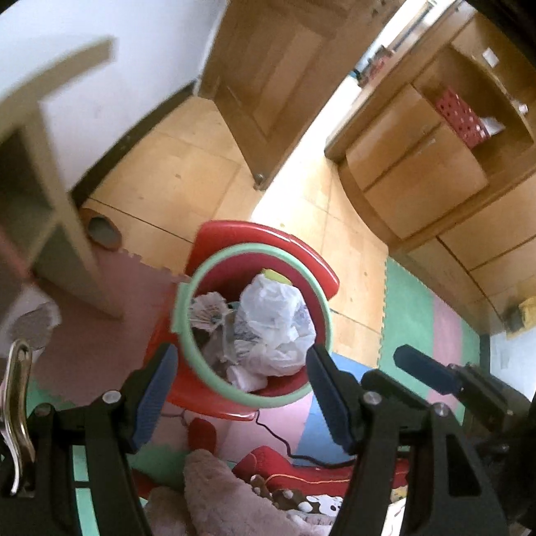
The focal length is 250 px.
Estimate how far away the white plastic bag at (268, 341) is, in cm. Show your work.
Physical size ~ 15.4 cm
Edges: (256, 373), (290, 285)
Apparent size = sqrt((290 - 256)**2 + (373 - 285)**2) = 94 px
Depth = focal length * physical size / apparent size = 250 * 15.4 / 94 = 41.0 cm
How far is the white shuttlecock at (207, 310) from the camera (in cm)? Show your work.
Physical size ~ 6.3 cm
Edges: (199, 328), (217, 292)
Apparent size = sqrt((217 - 199)**2 + (328 - 292)**2) = 40 px
Depth = focal length * physical size / apparent size = 250 * 6.3 / 40 = 39.4 cm
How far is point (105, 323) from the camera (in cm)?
71.0
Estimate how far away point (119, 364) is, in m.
0.685
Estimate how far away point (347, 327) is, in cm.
100.2
